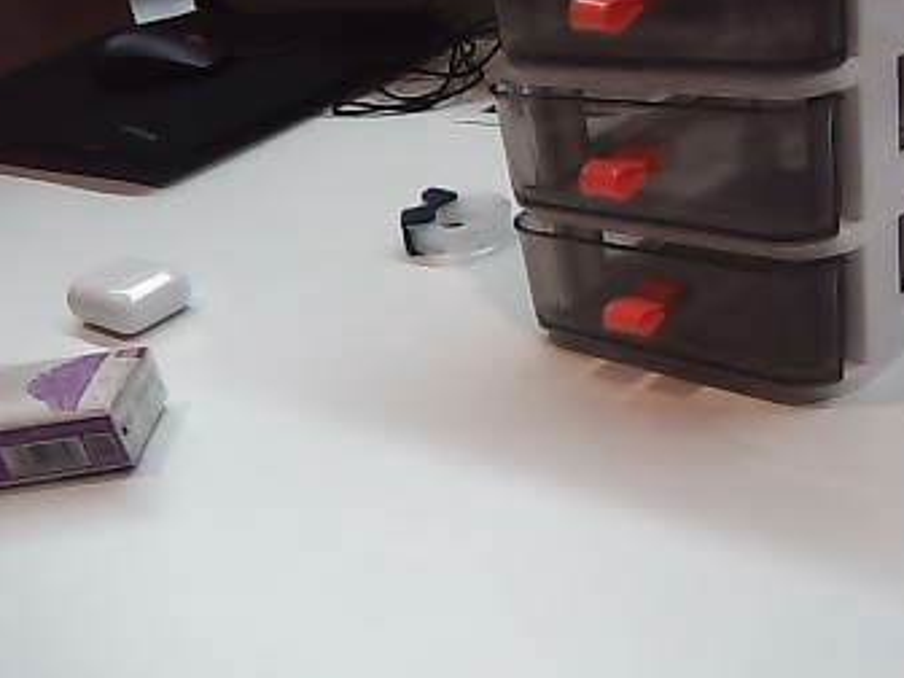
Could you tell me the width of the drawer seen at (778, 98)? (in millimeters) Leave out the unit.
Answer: 38
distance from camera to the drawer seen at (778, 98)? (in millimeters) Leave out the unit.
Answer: 351
